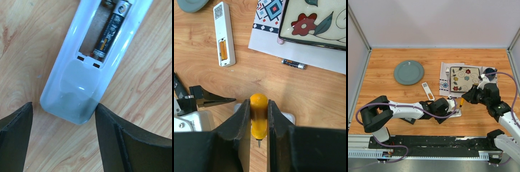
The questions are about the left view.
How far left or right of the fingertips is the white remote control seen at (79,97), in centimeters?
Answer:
I'd say 1.3 centimeters right.
